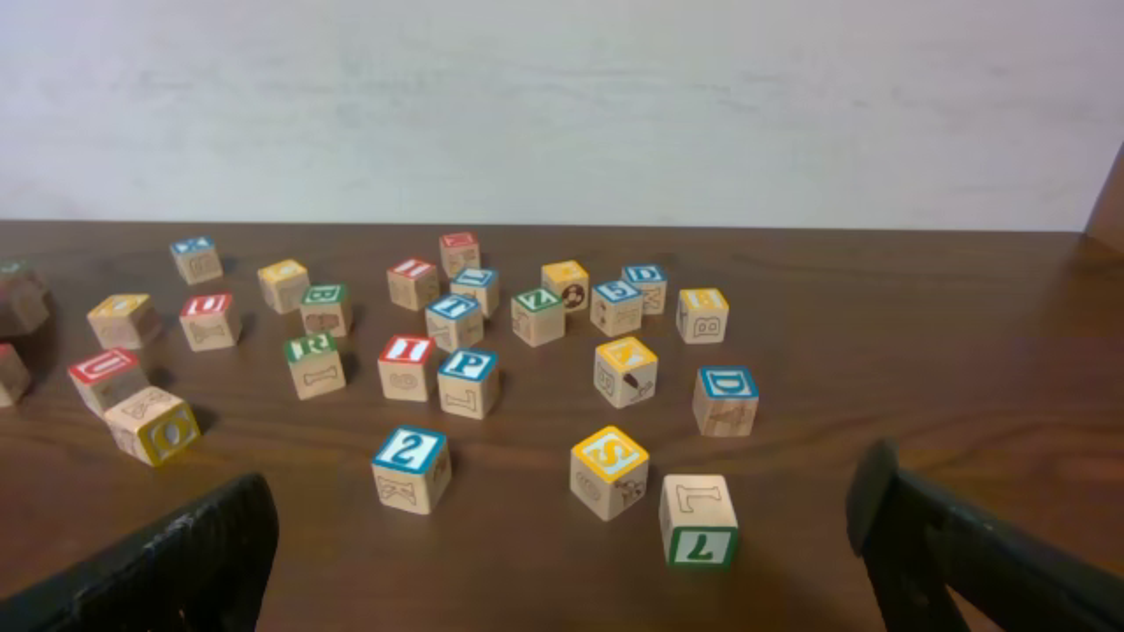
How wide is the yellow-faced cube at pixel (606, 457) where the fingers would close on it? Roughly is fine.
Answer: 0.04 metres
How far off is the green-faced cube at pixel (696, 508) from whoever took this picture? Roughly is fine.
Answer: 0.26 metres
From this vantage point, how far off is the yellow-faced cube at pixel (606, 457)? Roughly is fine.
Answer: 0.28 metres
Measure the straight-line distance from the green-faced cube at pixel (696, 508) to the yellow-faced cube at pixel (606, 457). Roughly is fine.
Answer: 0.05 metres
